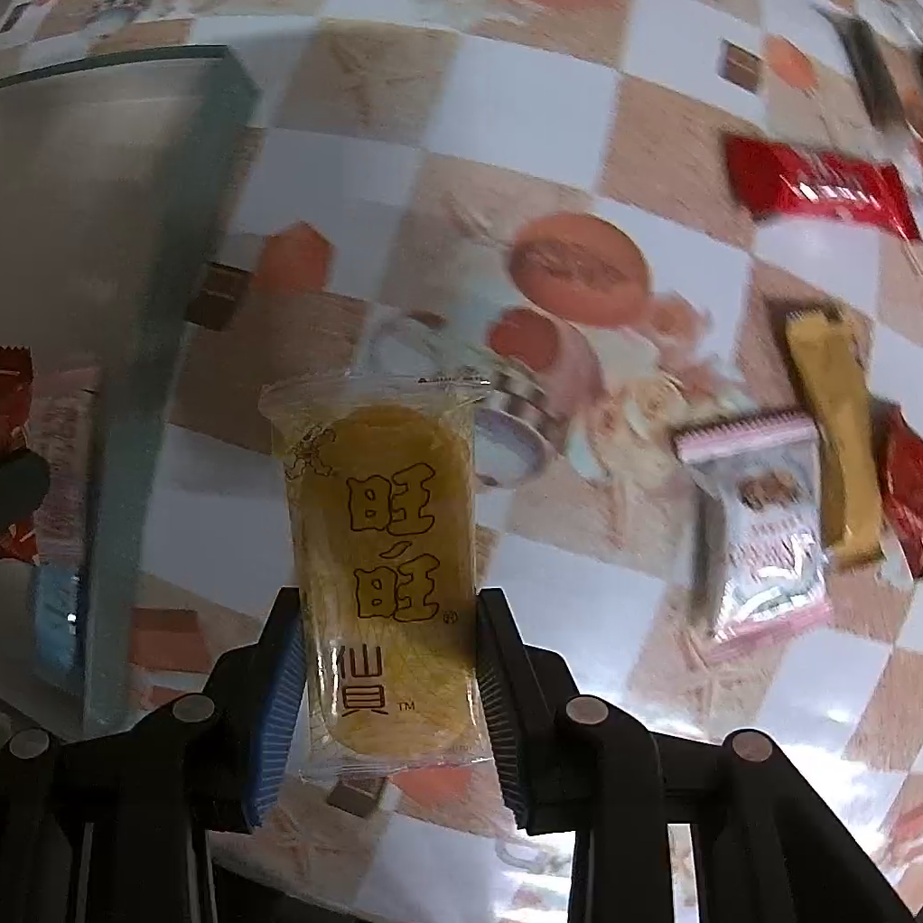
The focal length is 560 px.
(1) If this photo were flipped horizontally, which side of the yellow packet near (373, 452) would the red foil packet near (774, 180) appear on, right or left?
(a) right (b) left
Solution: (b) left
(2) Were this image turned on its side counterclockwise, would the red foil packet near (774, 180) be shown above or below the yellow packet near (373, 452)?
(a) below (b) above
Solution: (b) above
